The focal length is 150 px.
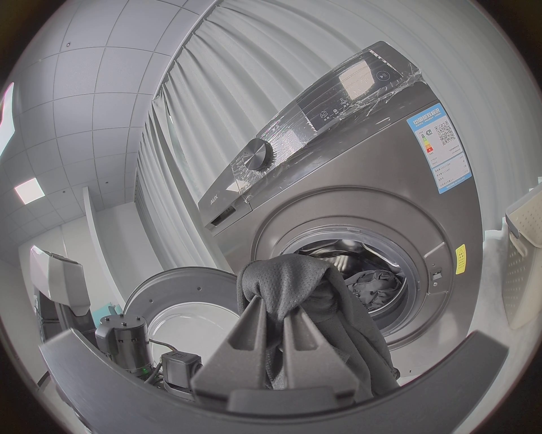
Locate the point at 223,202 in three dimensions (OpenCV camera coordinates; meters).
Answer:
(-0.118, -0.035, 0.348)

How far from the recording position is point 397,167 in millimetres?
153

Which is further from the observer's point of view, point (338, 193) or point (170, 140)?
point (170, 140)

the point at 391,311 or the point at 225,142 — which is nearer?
the point at 391,311

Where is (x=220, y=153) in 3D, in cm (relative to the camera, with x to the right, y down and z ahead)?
(-38.2, -48.0, 102.4)

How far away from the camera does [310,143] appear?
0.20 m

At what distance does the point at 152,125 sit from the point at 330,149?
7.359 ft

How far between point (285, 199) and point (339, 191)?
0.308 feet

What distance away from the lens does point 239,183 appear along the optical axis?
302 millimetres

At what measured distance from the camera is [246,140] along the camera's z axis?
884 mm

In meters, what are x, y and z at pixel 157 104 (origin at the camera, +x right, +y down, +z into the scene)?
(-1.427, -1.412, 1.259)

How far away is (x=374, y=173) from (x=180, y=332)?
1.639ft

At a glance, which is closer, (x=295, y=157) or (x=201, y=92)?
(x=295, y=157)

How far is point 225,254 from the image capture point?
0.43m

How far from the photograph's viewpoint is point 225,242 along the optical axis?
1.344 ft

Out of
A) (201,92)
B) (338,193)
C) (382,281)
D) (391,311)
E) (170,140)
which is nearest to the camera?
(338,193)

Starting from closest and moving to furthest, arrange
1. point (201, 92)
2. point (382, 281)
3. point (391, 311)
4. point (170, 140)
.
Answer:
point (391, 311) → point (382, 281) → point (201, 92) → point (170, 140)

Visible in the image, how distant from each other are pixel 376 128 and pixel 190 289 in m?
0.47

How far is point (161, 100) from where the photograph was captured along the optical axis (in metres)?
1.24

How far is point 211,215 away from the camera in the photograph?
0.39 m

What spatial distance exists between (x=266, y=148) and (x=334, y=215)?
6.34 inches

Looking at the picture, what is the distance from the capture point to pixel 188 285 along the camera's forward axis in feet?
0.99

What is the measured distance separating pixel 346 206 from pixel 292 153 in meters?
0.12
